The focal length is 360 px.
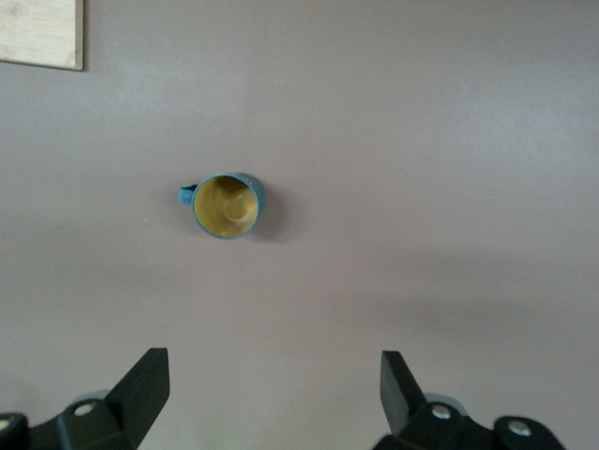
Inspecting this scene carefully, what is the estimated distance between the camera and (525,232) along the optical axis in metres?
0.532

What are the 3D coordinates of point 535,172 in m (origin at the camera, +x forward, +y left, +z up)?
(0.514, -0.335, 0.078)

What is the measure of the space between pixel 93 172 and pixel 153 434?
0.453m

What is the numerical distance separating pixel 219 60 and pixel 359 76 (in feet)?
0.642

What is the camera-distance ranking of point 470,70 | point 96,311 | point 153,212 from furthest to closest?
point 96,311 → point 153,212 → point 470,70

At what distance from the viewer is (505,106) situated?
0.498 meters

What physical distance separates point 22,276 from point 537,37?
2.740ft

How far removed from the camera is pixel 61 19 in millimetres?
485

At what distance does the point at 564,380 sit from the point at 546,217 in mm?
272

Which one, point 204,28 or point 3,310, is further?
point 3,310

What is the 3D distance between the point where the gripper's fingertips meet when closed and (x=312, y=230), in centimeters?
38.3

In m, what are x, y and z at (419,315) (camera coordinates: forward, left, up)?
(0.563, -0.184, -0.138)

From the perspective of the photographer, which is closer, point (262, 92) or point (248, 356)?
point (262, 92)

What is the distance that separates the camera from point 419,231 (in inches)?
21.13

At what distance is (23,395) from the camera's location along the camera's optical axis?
61.4 cm

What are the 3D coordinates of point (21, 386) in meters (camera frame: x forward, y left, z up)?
(0.611, 0.478, -0.272)

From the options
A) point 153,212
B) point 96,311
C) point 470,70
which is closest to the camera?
point 470,70

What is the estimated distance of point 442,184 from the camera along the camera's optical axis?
1.714ft

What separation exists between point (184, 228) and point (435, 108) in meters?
0.403

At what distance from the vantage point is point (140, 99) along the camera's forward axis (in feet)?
1.685

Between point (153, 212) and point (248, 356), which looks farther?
point (248, 356)

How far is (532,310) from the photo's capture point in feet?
1.820

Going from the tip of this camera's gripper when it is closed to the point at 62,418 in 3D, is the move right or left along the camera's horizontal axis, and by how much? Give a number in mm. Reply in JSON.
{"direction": "left", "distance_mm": 58}

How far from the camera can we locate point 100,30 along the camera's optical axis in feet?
1.632

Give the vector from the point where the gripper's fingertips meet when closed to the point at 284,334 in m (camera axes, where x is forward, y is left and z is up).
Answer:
(0.413, 0.016, -0.112)

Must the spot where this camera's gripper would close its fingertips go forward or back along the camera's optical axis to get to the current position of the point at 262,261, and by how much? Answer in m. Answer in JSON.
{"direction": "forward", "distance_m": 0.391}

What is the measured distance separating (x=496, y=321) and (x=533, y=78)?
357mm
